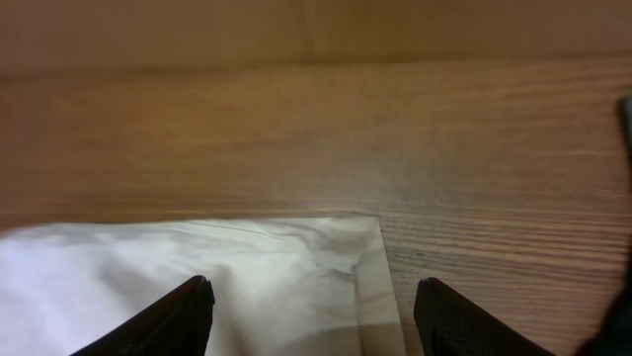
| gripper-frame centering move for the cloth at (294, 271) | left 1.4 cm, down 9.1 cm |
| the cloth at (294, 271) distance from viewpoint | 23.7 cm |
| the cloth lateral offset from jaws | left 1.4 cm |
